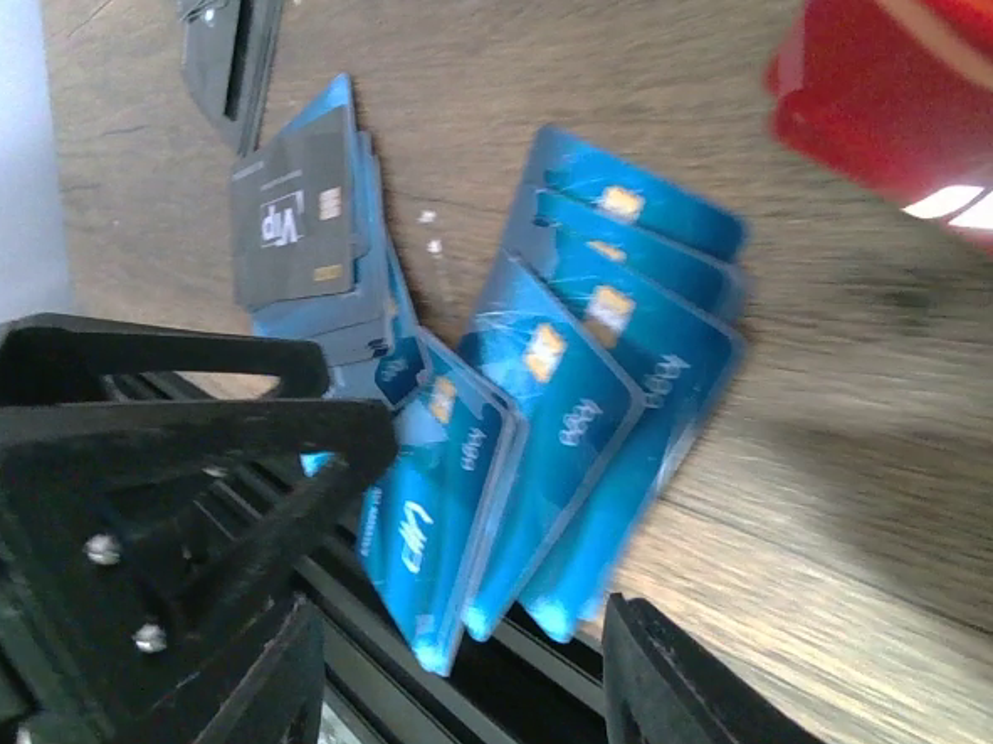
fingertips—the blue card at column 568, row 167 distance? Reply in plain English.

3.8 in from the fingertips.

